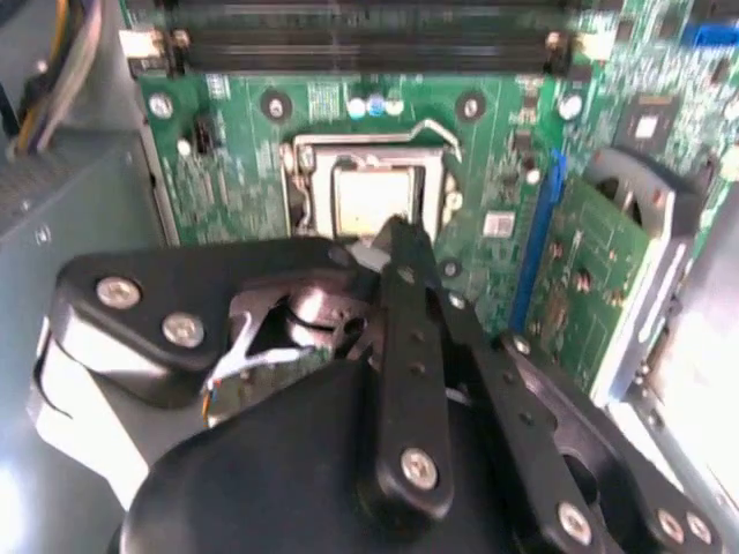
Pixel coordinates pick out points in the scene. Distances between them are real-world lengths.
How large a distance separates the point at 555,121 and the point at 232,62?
0.13 m

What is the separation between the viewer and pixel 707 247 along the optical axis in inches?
8.47

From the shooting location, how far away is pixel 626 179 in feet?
0.49

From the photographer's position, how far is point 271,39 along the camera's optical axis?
0.16m

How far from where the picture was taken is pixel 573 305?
176 mm

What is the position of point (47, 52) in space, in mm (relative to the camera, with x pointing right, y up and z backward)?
(-123, 85, -173)

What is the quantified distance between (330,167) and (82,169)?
0.09m

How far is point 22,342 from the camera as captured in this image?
0.12m

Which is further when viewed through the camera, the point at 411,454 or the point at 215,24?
the point at 215,24

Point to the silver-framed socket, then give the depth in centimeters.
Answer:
[306, 172], 18.9 centimeters

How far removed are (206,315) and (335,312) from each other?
0.04 m

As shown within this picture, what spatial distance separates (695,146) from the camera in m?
0.19

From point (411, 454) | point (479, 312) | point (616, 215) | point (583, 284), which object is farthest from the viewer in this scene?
point (479, 312)

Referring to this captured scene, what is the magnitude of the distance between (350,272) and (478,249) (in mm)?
120

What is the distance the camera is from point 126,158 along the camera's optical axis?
7.06 inches

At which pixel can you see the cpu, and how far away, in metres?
(372, 197), 0.192 metres

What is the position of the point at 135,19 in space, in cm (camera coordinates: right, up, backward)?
(-7.5, 8.2, -14.5)

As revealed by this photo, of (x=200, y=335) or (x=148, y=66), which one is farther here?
(x=148, y=66)

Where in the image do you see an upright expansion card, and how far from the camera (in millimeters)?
(589, 264), 163 millimeters

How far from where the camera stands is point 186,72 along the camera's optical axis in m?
0.16
